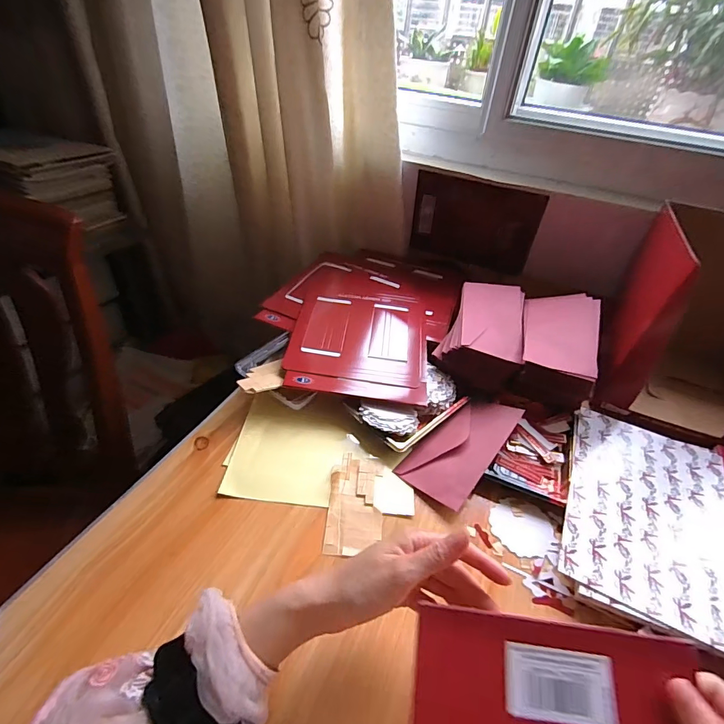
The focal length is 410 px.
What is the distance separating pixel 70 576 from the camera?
1.281ft

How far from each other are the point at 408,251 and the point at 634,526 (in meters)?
0.605

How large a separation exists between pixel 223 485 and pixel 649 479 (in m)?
0.507

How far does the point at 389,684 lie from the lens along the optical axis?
1.120 feet

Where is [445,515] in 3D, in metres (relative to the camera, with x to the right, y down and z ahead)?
(0.096, 0.177, 0.477)

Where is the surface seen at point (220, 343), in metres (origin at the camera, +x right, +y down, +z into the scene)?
(-0.413, -0.055, 1.206)

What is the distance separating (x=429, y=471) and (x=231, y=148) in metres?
0.711

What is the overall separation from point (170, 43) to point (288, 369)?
0.663m

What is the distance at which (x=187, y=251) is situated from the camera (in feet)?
3.551

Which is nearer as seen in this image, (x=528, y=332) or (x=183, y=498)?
(x=183, y=498)

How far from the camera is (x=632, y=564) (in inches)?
16.53

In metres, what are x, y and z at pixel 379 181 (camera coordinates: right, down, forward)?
(0.033, -0.344, 0.788)

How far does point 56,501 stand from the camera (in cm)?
93.2

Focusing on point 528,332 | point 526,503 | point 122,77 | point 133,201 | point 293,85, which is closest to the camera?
point 526,503

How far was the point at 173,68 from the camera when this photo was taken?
2.557 ft

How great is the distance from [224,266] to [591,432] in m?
0.919

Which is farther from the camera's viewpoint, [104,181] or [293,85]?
[104,181]

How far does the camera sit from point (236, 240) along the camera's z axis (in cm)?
103.4

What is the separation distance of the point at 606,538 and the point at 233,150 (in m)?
0.864

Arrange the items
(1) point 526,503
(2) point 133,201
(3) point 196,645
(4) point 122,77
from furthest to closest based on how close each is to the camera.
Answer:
(2) point 133,201, (4) point 122,77, (1) point 526,503, (3) point 196,645

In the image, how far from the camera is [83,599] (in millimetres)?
378

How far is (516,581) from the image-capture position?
0.419 meters

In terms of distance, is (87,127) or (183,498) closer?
(183,498)
